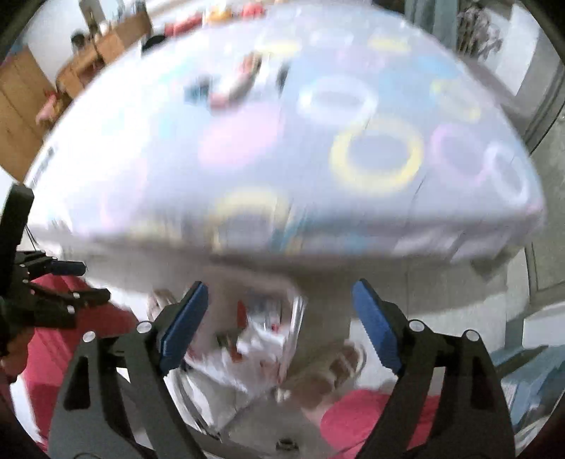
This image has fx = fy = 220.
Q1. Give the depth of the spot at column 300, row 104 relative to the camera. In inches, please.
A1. 10.0 inches from the camera.

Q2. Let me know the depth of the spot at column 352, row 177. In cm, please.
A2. 19.9 centimeters, roughly.

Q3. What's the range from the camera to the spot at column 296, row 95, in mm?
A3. Its depth is about 266 millimeters.

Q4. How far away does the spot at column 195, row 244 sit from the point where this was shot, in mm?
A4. I'd estimate 240 millimeters.

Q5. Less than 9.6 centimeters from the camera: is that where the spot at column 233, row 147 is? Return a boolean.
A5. False

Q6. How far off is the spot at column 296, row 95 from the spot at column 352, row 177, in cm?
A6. About 16.0 centimeters apart.

